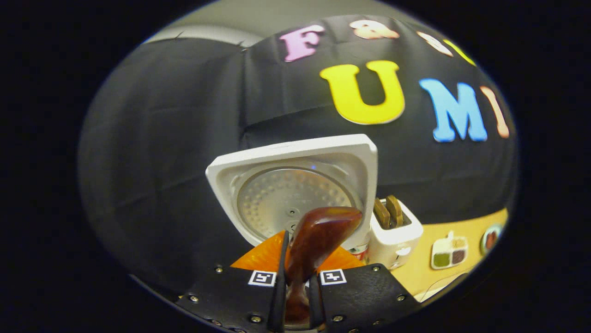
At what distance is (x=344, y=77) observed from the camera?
464 mm

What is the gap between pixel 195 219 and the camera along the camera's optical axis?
0.642 metres

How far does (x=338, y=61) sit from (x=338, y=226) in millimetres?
697

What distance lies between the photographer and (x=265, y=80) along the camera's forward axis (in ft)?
2.089

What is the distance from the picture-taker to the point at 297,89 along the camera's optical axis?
1.912 feet

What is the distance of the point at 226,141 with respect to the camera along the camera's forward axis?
2.494 feet

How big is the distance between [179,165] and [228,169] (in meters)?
0.626

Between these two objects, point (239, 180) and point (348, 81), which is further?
point (348, 81)

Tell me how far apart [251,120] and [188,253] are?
974mm

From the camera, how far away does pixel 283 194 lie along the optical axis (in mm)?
191

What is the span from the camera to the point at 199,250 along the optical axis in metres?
0.636

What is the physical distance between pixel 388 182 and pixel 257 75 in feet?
2.870

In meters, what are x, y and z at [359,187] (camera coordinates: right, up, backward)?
(0.076, -0.024, -0.169)

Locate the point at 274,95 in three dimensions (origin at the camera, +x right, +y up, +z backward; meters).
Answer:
(-0.107, 0.412, -0.642)

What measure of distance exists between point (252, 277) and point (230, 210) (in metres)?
0.164

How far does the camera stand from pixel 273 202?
0.199 m

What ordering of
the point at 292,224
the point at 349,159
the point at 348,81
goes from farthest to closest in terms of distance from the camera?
the point at 348,81 > the point at 292,224 > the point at 349,159

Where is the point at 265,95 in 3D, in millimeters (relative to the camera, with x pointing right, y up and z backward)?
(-159, 425, -656)

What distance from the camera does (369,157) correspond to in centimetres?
14.4

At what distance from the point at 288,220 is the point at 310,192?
0.062 m

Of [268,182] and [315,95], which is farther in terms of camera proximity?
[315,95]

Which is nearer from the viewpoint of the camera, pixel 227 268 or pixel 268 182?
pixel 227 268

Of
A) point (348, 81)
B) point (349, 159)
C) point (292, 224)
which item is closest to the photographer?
point (349, 159)
